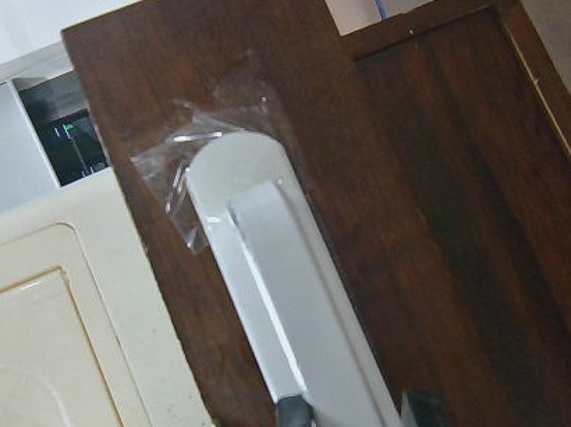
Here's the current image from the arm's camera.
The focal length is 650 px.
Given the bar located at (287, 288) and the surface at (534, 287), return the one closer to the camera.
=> bar located at (287, 288)
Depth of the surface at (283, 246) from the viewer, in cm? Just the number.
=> 15.0
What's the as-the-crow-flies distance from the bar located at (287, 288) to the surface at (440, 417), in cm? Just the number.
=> 4.4
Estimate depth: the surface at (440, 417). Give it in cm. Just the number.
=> 13.0
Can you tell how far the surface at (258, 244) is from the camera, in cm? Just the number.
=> 15.0
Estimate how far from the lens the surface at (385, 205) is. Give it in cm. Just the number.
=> 18.9
